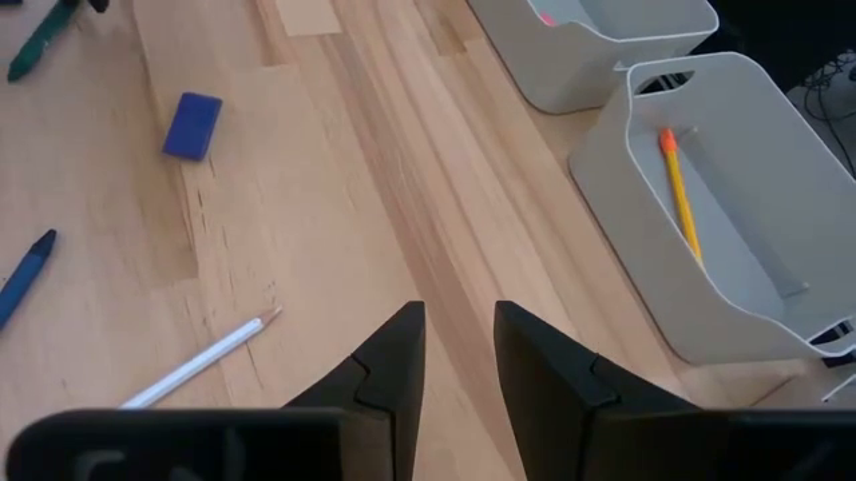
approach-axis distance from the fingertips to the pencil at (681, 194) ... 23.3 cm
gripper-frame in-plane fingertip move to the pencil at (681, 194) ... right by 19.0 cm and down by 2.6 cm
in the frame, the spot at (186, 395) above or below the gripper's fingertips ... below
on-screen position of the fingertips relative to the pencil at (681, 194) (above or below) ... below
